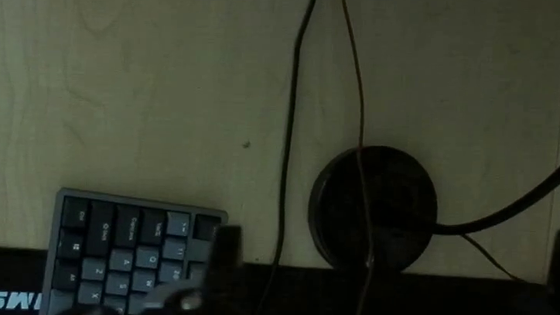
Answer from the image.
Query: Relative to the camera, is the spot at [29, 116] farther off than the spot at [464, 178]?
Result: no
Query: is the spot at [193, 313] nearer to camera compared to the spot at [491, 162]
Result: yes
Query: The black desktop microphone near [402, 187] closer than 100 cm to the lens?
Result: yes
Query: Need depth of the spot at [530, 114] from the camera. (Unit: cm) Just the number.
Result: 56.3
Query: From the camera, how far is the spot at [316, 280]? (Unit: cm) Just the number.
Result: 51.2
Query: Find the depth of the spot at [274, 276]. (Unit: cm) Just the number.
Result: 50.1
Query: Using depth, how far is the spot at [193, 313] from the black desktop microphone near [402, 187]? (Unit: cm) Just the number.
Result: 41.8
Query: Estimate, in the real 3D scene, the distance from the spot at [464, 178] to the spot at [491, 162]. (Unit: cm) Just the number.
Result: 3.3
